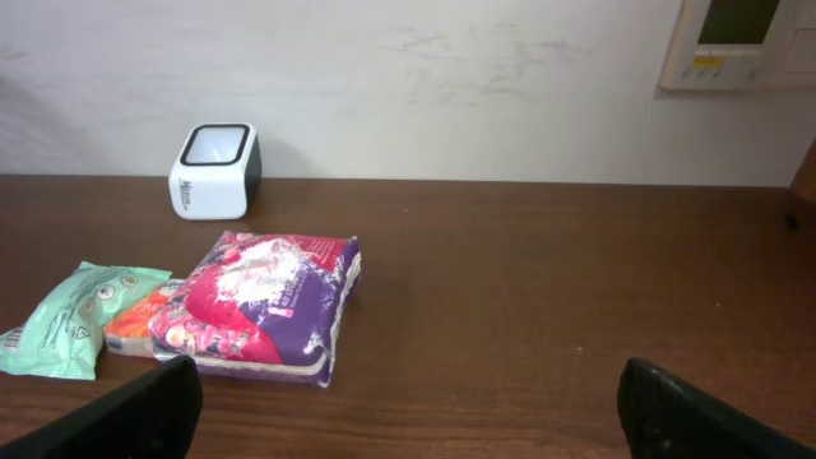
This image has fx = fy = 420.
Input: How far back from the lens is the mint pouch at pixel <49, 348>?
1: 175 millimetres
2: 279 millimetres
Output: 2
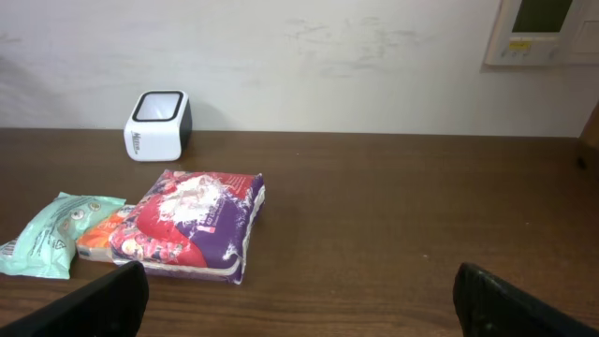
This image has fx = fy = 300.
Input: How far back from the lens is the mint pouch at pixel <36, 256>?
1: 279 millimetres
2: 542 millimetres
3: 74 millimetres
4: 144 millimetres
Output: 1
